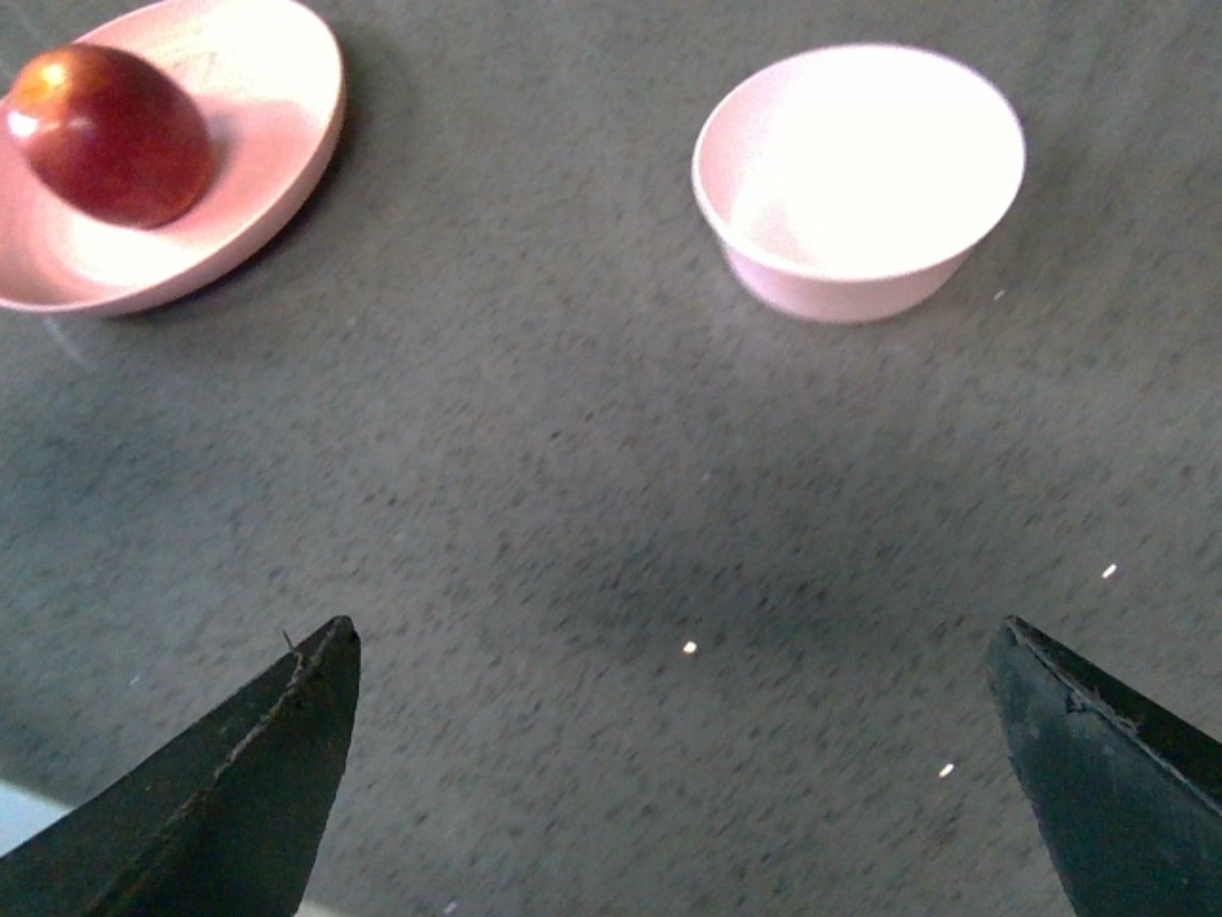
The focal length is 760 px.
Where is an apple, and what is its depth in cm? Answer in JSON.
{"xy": [111, 134], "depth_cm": 34.1}
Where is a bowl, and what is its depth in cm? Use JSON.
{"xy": [854, 170], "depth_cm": 33.6}
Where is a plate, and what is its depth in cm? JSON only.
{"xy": [256, 62], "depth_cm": 43.8}
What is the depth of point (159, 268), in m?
0.375
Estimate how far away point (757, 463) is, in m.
0.283
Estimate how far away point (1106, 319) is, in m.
0.286
